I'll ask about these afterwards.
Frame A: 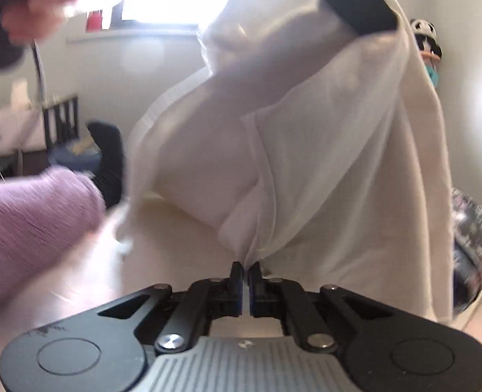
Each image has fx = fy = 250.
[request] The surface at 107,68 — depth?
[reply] 39.3 in
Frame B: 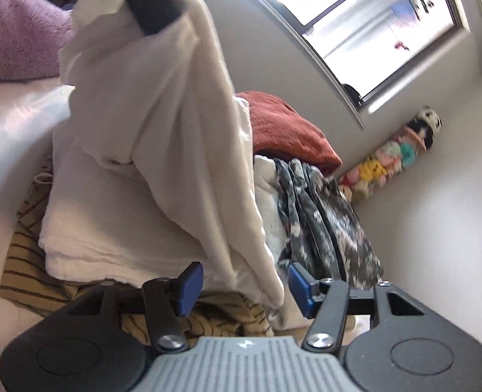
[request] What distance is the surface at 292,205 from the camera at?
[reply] 13.6 in
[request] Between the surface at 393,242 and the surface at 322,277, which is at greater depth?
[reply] the surface at 393,242
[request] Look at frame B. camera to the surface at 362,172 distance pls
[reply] 73.1 in
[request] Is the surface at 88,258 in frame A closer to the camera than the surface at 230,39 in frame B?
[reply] yes
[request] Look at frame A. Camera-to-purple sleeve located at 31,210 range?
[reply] 9.2 in
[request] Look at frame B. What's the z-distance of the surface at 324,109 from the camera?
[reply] 61.8 in
